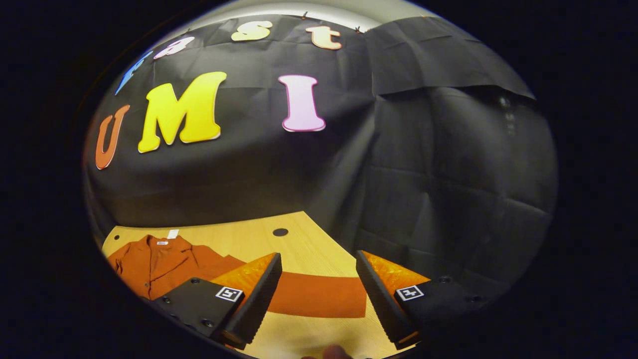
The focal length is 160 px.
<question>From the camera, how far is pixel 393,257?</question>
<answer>About 0.688 metres.</answer>
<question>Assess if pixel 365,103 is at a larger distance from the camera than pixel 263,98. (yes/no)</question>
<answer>Yes.</answer>
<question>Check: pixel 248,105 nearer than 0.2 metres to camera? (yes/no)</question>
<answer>No.</answer>
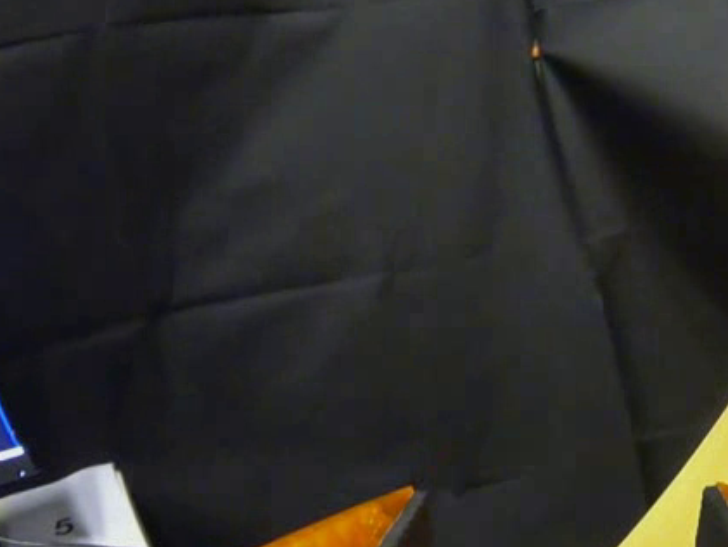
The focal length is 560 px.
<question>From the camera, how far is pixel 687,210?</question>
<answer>About 0.605 metres.</answer>
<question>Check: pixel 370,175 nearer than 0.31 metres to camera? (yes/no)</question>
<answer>No.</answer>
